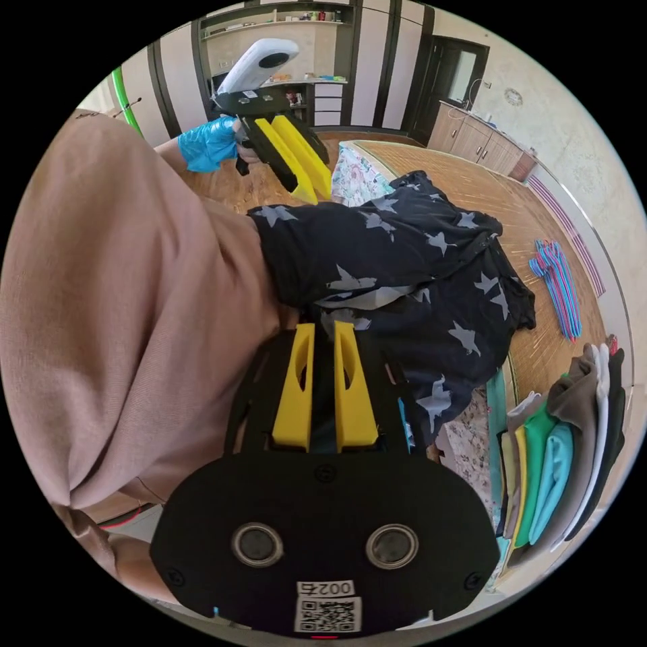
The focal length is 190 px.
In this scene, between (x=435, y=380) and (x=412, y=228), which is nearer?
(x=435, y=380)

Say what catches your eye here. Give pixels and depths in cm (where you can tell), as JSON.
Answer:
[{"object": "straw mat", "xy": [539, 203]}, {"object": "shirt", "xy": [418, 270], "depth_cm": 43.8}]

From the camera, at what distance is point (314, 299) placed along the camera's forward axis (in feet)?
0.989

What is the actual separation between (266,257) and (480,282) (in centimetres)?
58.8

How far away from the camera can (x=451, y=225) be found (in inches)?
20.99

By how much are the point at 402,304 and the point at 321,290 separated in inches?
6.33

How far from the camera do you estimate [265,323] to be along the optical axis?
0.223m

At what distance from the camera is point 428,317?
37.3cm

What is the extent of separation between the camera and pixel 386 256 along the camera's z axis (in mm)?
414

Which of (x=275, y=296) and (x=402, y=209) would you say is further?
(x=402, y=209)

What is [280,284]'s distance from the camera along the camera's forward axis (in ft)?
0.904

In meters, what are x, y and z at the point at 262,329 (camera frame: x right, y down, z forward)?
(-0.075, 0.000, 0.216)

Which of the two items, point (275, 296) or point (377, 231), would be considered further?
point (377, 231)

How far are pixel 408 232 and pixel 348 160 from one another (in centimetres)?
79.8

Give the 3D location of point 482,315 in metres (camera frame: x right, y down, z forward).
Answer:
(0.448, -0.040, 0.429)

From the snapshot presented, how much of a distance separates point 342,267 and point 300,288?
96mm

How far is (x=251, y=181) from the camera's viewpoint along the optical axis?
1760mm

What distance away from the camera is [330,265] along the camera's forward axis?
335 millimetres
